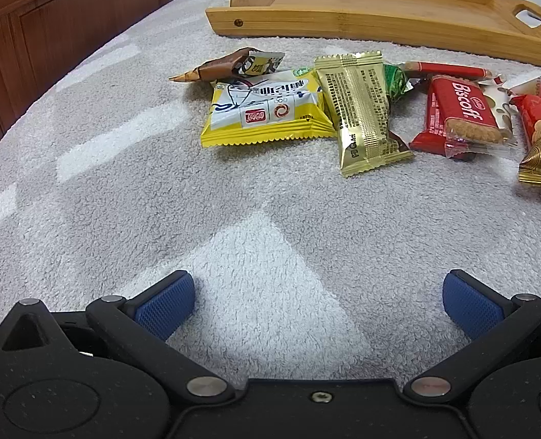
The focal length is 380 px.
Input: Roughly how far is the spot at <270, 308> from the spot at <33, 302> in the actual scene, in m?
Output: 0.090
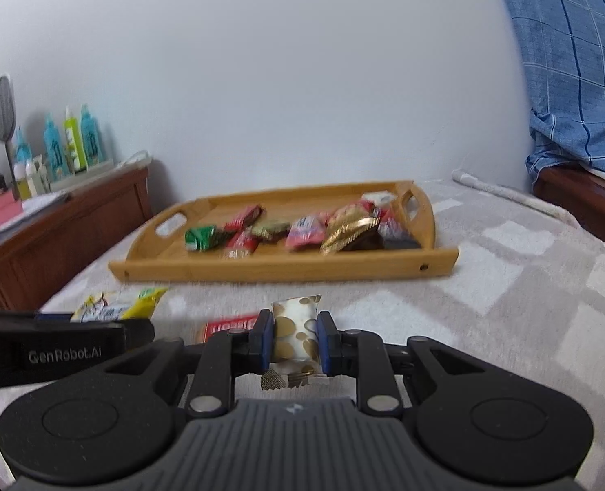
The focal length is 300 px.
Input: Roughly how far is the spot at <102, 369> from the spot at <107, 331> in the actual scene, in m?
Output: 0.056
